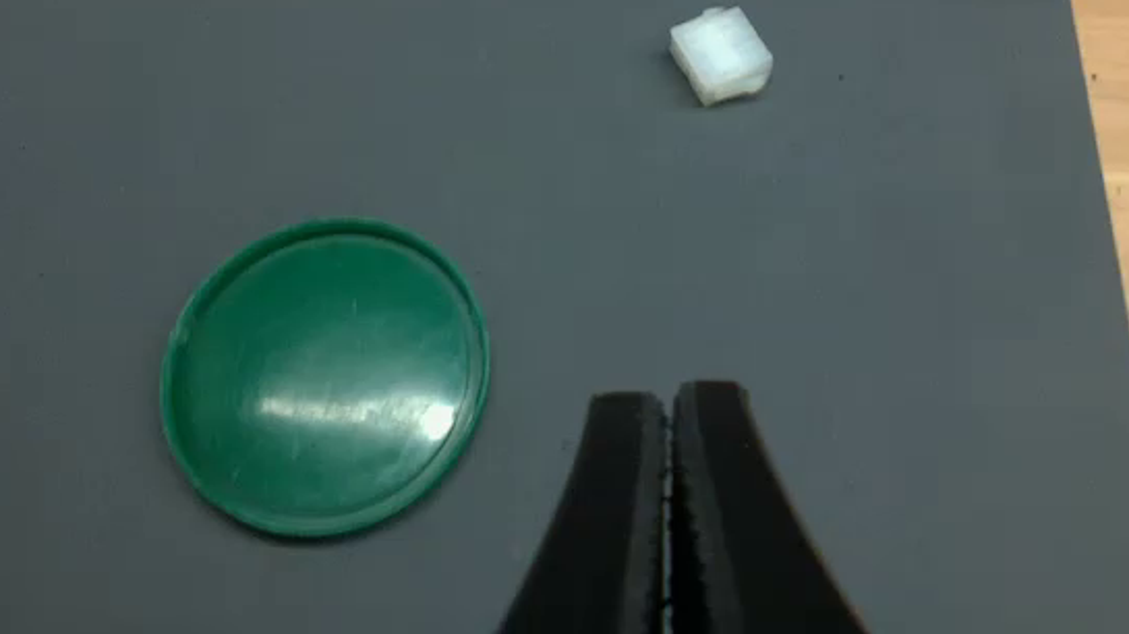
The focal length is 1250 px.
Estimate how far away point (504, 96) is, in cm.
38.8
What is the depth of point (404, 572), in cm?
31.7
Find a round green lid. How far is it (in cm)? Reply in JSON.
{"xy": [328, 373], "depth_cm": 33.9}
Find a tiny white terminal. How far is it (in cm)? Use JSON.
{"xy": [721, 54], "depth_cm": 38.3}
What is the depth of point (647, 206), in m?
0.37
